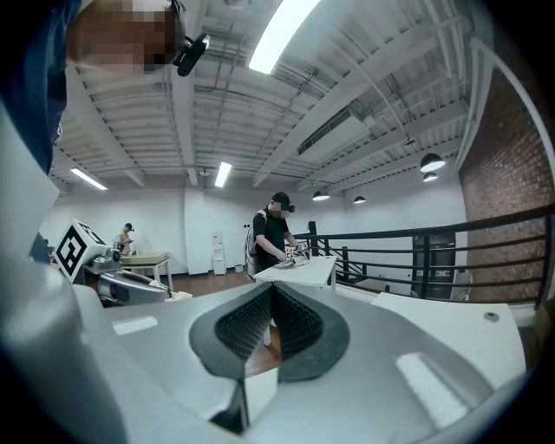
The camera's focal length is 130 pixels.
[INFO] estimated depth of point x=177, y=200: 3176 mm
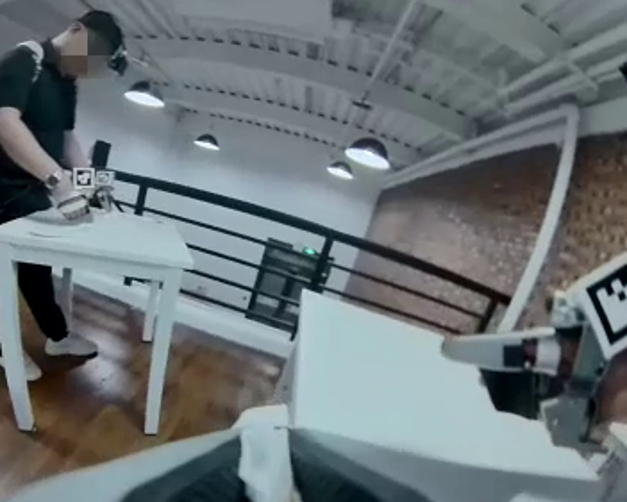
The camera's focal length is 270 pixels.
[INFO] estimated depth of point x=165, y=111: 4803 mm
